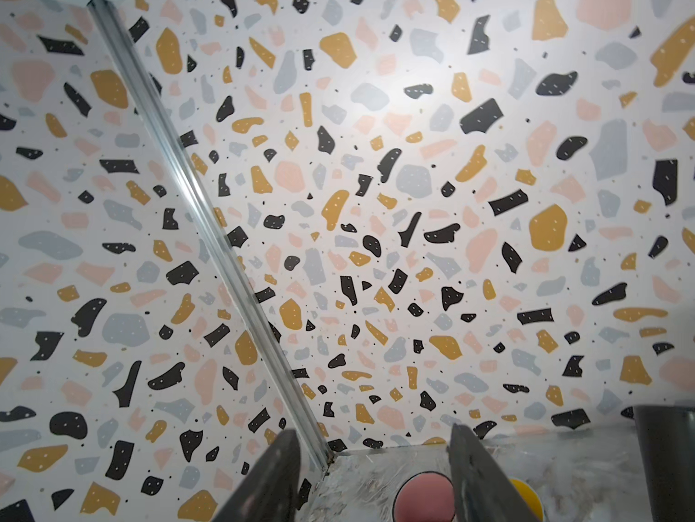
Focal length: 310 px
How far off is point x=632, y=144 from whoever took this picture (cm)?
Point x=632, y=144 sits about 38.7 cm away.
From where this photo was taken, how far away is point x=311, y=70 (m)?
Point x=311, y=70 sits about 0.523 m away.
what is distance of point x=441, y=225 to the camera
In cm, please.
About 50.9 cm.
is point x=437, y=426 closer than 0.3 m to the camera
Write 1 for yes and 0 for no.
0
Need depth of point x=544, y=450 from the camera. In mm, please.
Estimated at 482 mm.
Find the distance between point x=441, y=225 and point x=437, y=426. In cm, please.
Somewhere around 38.9 cm.
